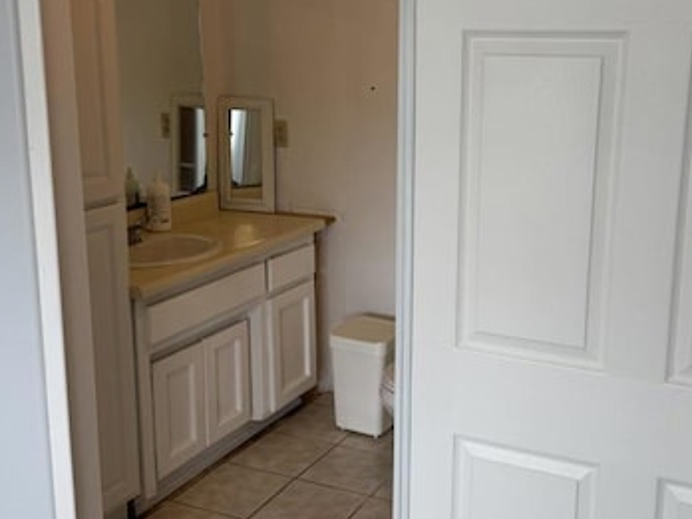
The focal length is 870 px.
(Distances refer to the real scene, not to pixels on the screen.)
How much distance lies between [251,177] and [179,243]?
62 cm

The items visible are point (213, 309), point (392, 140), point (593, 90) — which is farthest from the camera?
point (392, 140)

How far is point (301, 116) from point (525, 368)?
2347 mm

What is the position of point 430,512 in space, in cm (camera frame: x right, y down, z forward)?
(17, 51, 175)

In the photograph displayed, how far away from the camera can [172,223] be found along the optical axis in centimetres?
352

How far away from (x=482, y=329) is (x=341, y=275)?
7.19ft

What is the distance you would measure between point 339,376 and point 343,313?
39 centimetres

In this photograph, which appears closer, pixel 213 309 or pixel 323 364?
pixel 213 309

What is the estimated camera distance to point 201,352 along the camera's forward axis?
304cm

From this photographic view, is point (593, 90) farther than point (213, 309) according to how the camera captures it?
No

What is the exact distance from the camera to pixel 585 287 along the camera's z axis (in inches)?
59.5

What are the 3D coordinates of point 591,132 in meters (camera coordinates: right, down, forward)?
(0.42, -0.22, 1.45)

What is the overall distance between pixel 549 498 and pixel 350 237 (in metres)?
2.22

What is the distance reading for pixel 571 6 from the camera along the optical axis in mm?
1419

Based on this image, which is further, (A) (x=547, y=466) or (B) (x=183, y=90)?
(B) (x=183, y=90)

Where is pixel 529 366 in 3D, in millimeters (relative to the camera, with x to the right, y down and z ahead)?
(342, 199, 1589)

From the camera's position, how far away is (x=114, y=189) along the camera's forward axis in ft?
8.50

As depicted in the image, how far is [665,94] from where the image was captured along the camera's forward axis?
4.51ft

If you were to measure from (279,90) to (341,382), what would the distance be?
127cm

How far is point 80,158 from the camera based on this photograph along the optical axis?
2.35m

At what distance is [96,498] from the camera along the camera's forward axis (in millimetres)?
2337

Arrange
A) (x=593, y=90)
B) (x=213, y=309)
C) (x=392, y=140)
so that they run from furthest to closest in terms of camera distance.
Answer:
1. (x=392, y=140)
2. (x=213, y=309)
3. (x=593, y=90)

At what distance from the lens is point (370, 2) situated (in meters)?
3.50
